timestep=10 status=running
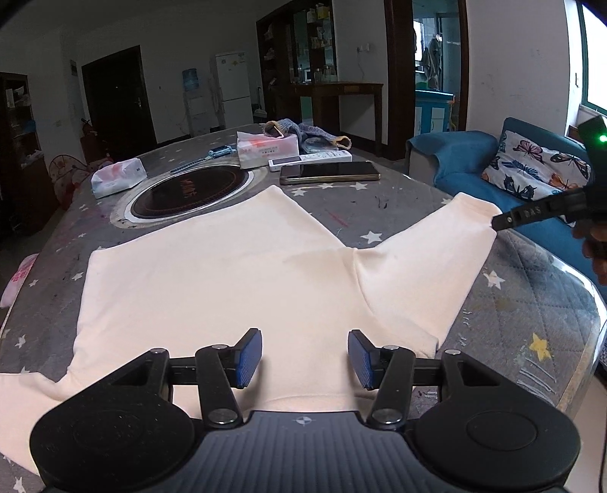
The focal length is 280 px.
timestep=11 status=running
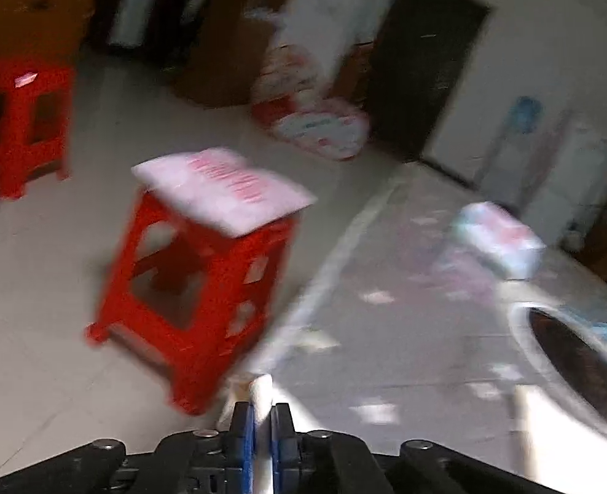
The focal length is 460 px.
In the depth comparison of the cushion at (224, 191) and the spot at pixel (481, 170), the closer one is the cushion at (224, 191).
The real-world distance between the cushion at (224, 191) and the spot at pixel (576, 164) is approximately 430 cm.
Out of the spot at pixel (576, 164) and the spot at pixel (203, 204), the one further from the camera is the spot at pixel (576, 164).
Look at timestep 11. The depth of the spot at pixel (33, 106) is 141 cm.
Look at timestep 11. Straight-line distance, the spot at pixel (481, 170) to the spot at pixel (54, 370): 462 cm.
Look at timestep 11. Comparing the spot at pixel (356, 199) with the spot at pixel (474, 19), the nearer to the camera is the spot at pixel (356, 199).
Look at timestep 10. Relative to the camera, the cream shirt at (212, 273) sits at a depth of 26 cm.
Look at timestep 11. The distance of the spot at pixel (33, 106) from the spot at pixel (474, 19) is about 435 cm.
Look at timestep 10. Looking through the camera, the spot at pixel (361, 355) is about 11 cm away.
